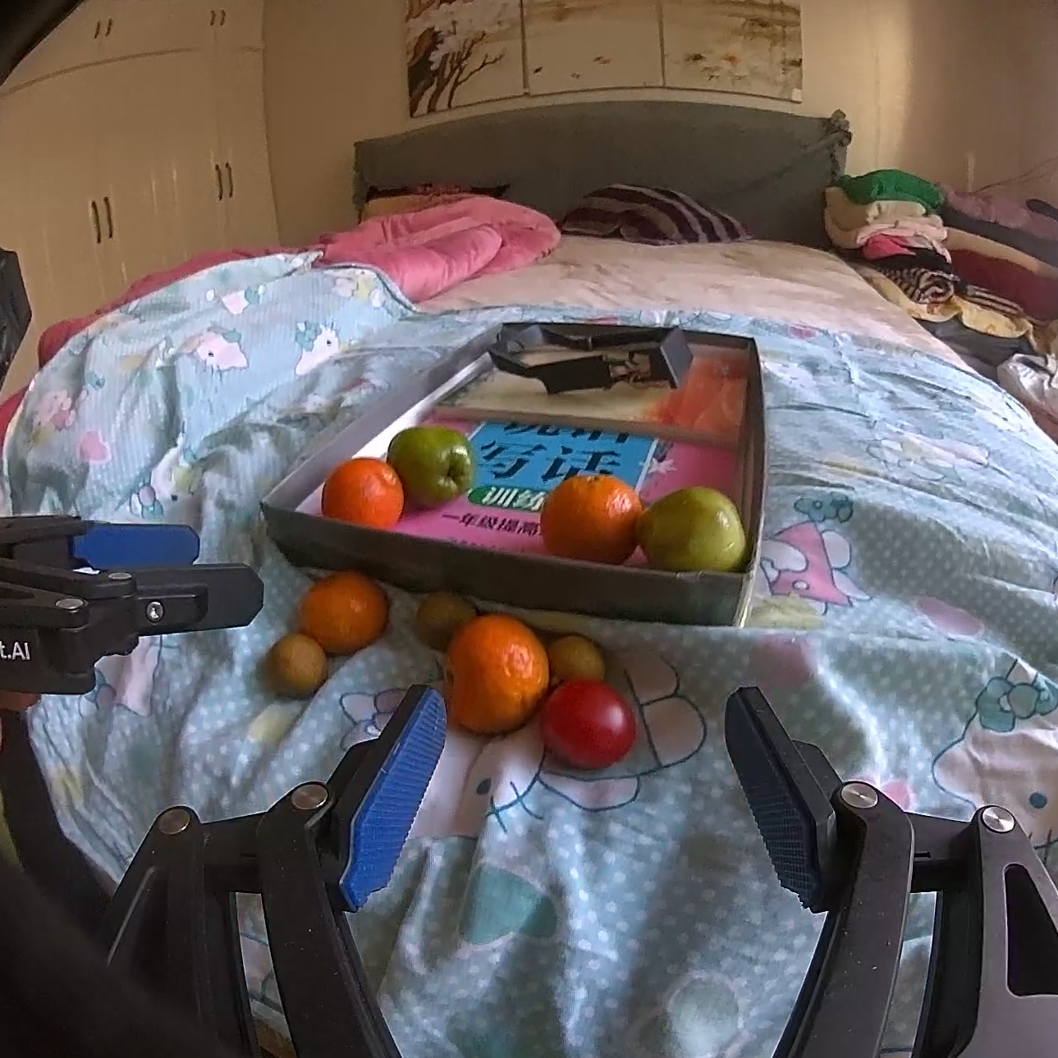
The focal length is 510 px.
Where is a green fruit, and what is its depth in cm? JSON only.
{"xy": [692, 528], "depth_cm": 16.6}
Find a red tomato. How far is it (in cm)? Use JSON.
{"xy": [588, 724], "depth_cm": 15.2}
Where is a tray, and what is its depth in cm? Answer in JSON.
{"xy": [419, 565], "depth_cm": 19.2}
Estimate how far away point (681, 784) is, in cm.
14.5
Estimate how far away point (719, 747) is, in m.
0.15
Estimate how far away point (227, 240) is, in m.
1.73
